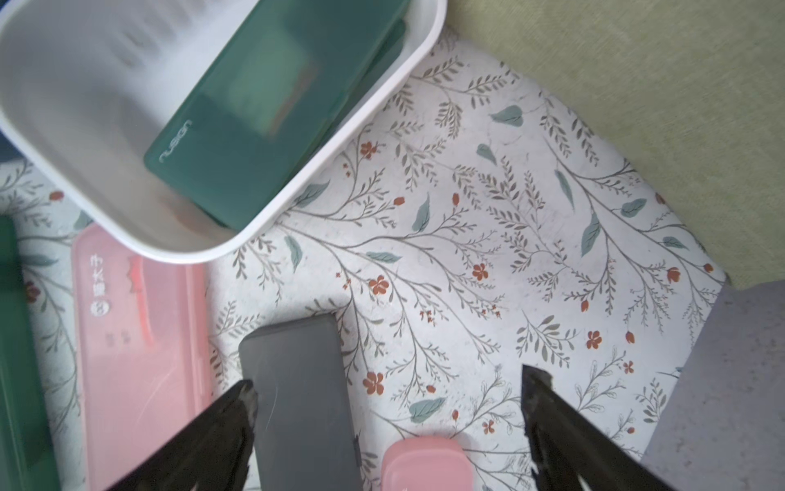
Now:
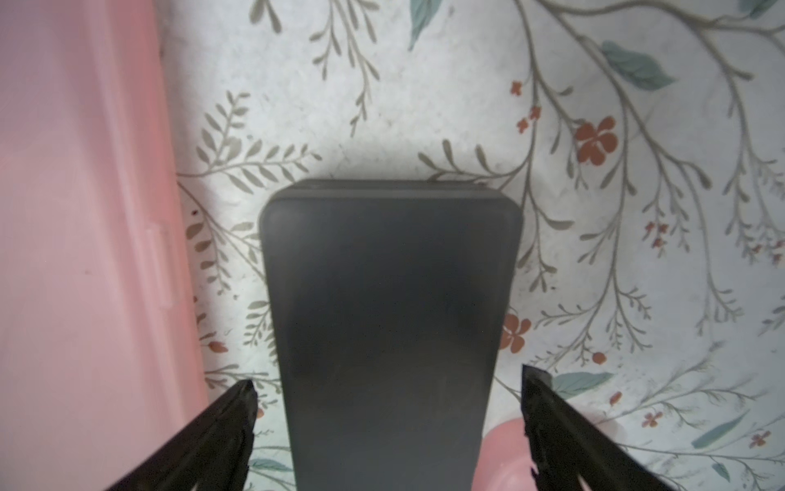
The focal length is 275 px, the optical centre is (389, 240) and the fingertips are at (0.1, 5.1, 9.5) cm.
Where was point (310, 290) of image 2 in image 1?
[259, 372]
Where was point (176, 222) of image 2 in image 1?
[206, 357]
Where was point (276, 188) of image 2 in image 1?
[247, 333]
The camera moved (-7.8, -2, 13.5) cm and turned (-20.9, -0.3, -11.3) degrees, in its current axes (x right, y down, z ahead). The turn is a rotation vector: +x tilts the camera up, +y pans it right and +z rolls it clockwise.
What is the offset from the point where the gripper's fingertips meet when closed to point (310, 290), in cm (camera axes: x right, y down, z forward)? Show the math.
Match in image 1: (259, 372)
Lens distortion: small
With the camera's turn undone = (259, 372) rotated by (20.9, 0.3, 11.3) degrees = (259, 239)
Shift in x = 259 - 310 = -51 px
Pixels from centre = 259 - 389 = -130 px
Depth = (focal length · move right - pixels from centre · move ahead) / shift = (275 · (-7.8) - (-130) · 13.5) / (-51) = (-2145 - (-1755)) / (-51) = -390 / (-51) = 7.6 cm
Right of the camera = (x - centre x) · depth / focal length = (310 - 389) · 7.6 / 275 = -2.2 cm
Down from the camera = (y - centre y) · depth / focal length = (290 - 240) · 7.6 / 275 = 1.4 cm
From the fingertips = (right, down, depth) - fingertips = (-2.2, 1.4, 7.6) - (0.1, 5.1, 9.5) = (-2.3, -3.7, -1.9) cm
Between the fingers? no
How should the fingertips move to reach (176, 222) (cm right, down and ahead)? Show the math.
Match in image 1: (206, 357)
Lens distortion: small
With the camera's turn undone = (206, 357) rotated by (20.9, 0.3, 11.3) degrees = (210, 216)
Shift in x = 210 - 176 = 34 px
Pixels from centre = 210 - 389 = -179 px
Depth = (focal length · move right - pixels from centre · move ahead) / shift = (275 · (-7.8) - (-179) · 13.5) / 34 = (-2145 - (-2416.5)) / 34 = 271.5 / 34 = 8.0 cm
Right of the camera = (x - centre x) · depth / focal length = (176 - 389) · 8.0 / 275 = -6.2 cm
Down from the camera = (y - centre y) · depth / focal length = (222 - 240) · 8.0 / 275 = -0.5 cm
From the fingertips = (right, down, depth) - fingertips = (-6.2, -0.5, 8.0) - (0.1, 5.1, 9.5) = (-6.3, -5.6, -1.5) cm
Between the fingers? no
